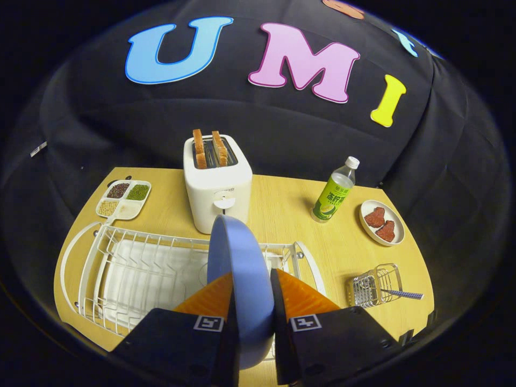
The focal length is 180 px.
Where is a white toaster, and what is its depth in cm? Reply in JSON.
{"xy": [219, 184], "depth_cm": 28.3}
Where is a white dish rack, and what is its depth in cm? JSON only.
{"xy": [143, 274], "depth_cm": 26.0}
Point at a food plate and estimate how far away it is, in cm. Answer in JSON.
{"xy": [370, 205], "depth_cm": 54.3}
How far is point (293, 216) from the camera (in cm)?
47.7
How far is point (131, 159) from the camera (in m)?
0.511
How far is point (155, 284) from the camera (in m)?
0.255
